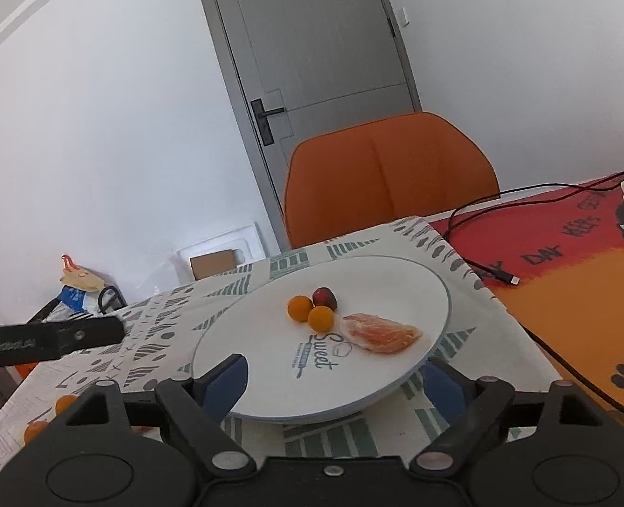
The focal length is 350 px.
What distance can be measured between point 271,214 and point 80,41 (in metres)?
1.533

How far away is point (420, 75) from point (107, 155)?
161.9cm

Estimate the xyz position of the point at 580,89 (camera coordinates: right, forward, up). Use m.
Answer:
(0.583, 0.537, 0.382)

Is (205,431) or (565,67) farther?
(565,67)

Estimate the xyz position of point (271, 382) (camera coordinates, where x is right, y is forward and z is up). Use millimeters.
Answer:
(-32, 254, -99)

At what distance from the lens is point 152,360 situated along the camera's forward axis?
0.345 meters

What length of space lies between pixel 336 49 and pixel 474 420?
1.737 metres

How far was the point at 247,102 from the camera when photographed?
153.7 centimetres

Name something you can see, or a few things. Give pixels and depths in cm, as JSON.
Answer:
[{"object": "white plate", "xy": [240, 342], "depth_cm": 29.5}, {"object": "orange-red mat", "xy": [603, 296], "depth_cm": 21.8}, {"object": "dark red fruit", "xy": [325, 296], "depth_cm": 31.2}, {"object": "orange chair", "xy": [389, 174], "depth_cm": 76.7}, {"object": "peeled citrus segment", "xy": [382, 331], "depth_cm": 24.3}]

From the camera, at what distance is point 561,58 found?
55.4 centimetres

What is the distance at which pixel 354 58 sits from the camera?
4.876ft

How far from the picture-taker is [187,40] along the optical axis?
55.84 inches

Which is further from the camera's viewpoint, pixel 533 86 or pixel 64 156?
pixel 64 156

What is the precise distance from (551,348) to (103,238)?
203.3 centimetres

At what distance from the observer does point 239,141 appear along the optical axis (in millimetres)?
1602

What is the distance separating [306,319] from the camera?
12.64 inches

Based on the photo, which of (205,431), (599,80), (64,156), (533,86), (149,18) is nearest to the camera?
(205,431)

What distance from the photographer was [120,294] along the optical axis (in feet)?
5.941
